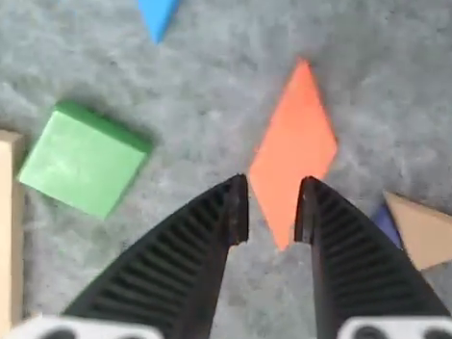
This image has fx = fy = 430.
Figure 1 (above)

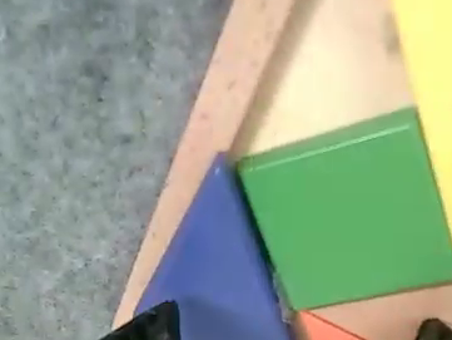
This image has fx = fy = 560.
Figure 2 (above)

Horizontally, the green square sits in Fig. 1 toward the left.
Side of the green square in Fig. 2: right.
